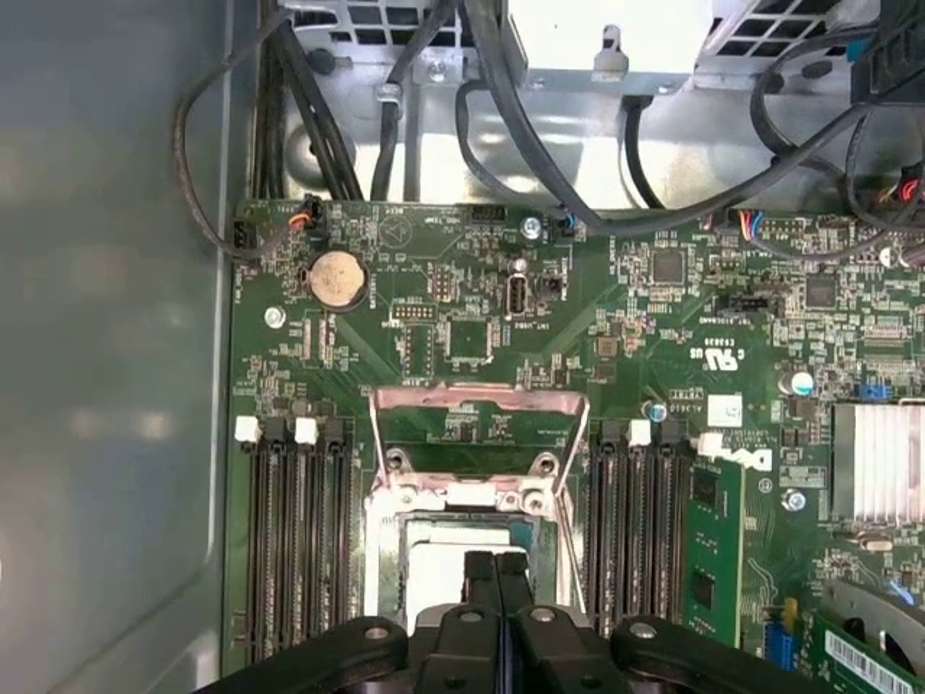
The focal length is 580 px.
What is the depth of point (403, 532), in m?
0.206
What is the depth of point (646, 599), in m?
0.208
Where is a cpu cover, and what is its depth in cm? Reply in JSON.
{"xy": [480, 395], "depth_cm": 20.7}
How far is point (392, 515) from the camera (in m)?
0.208
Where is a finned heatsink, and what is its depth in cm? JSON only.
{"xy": [882, 463], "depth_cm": 19.7}
